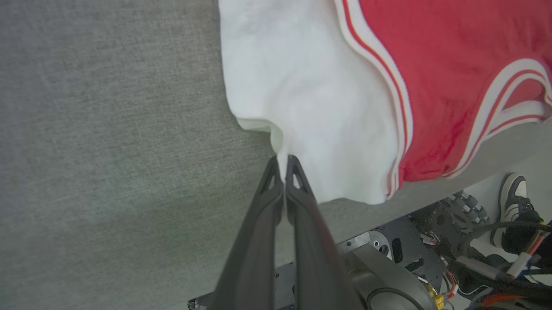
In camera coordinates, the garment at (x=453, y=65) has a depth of 14.6 cm.
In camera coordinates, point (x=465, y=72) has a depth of 14.7 cm.
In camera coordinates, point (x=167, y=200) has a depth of 11.6 cm.
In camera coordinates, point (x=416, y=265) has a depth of 43.4 cm.
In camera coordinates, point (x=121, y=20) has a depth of 9.3 cm.
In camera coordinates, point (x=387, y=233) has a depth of 40.7 cm.
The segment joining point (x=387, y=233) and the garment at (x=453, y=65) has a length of 35.9 cm.
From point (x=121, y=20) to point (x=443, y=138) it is 20.8 cm.
